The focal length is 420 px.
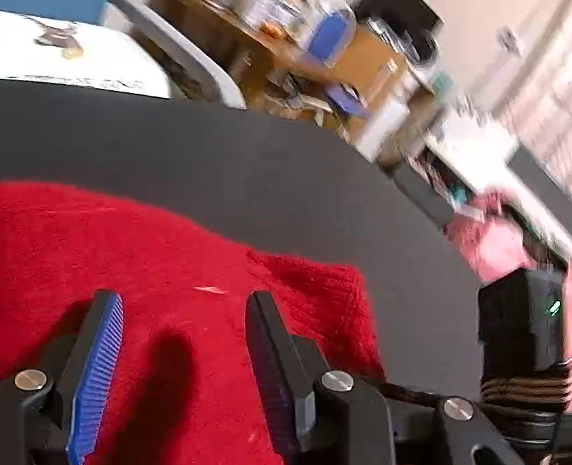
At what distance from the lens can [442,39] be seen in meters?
2.756

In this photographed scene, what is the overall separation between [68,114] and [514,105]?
311.2 centimetres

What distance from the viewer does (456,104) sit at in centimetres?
279.8

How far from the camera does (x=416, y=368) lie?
0.397 metres

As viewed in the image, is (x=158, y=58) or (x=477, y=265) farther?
(x=477, y=265)

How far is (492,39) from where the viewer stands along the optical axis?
8.658 ft

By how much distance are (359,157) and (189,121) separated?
1.464 feet

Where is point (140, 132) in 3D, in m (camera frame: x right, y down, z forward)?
(-0.147, -0.103, 0.398)

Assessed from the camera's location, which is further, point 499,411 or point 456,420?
point 499,411

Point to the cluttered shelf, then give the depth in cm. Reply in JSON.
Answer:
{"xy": [300, 35], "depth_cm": 147.7}

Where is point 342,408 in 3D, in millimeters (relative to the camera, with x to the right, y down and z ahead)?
(13, 35, 77)

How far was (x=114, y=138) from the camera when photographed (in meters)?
0.362

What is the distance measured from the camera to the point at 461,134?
109.33 inches

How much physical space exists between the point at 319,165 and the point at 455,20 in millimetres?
2801

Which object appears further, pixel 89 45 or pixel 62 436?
pixel 89 45

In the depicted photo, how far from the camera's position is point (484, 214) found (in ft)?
6.161

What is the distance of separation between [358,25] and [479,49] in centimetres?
123.6

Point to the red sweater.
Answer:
(70, 258)

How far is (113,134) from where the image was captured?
364 millimetres
